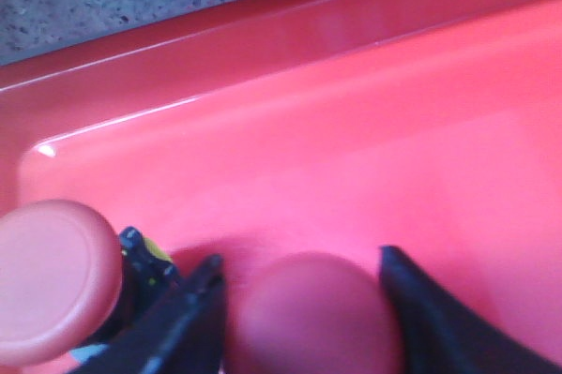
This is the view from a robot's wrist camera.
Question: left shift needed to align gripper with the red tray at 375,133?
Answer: Nope.

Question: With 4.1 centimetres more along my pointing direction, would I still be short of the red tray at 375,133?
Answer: Yep.

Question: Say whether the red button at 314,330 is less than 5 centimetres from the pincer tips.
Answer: Yep.

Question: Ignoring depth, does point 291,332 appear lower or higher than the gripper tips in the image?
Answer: Lower.

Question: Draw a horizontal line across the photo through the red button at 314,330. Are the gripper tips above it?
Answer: Yep.

